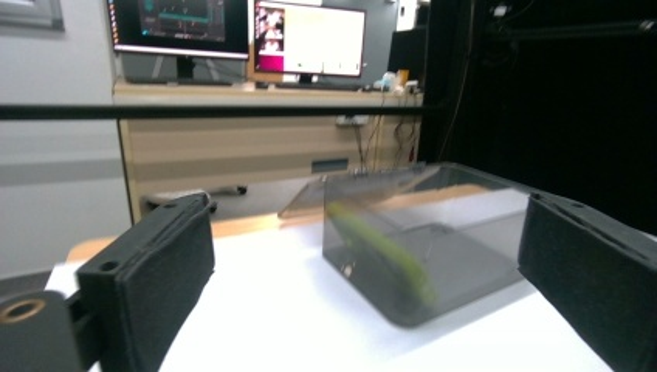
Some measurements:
<question>what depth is pixel (x=244, y=196) at
[A] 4.10 m
[B] 7.35 m
[C] 2.28 m
[D] 1.27 m</question>
<answer>[C] 2.28 m</answer>
<question>what depth is pixel (x=535, y=65) at
[A] 1.38 m
[B] 0.67 m</question>
<answer>[A] 1.38 m</answer>
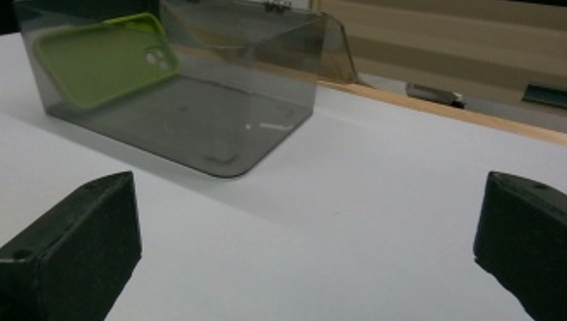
<question>what depth is pixel (x=340, y=249) at
[A] 0.22 m
[B] 0.93 m
[C] 0.36 m
[D] 0.58 m</question>
<answer>[A] 0.22 m</answer>
<question>what depth is pixel (x=17, y=169) at
[A] 0.15 m
[B] 0.27 m</question>
<answer>[B] 0.27 m</answer>
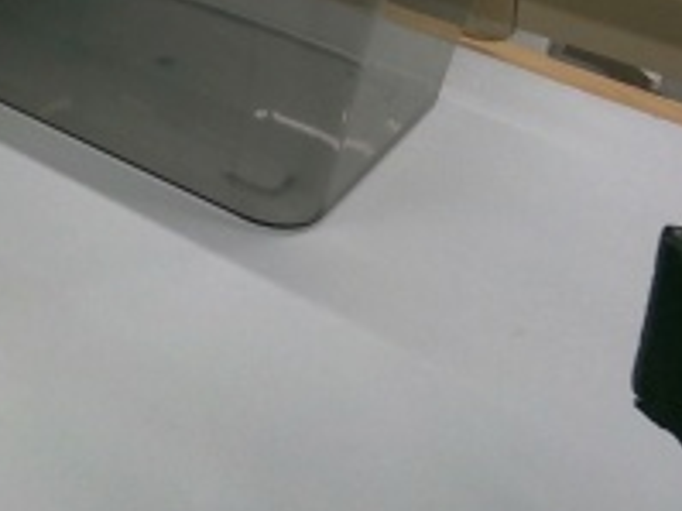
<question>what depth is pixel (x=457, y=361) at
[A] 0.23 m
[B] 0.39 m
[C] 0.66 m</question>
<answer>[A] 0.23 m</answer>
<question>what depth is pixel (x=296, y=8) at
[A] 0.45 m
[B] 0.21 m</question>
<answer>[B] 0.21 m</answer>
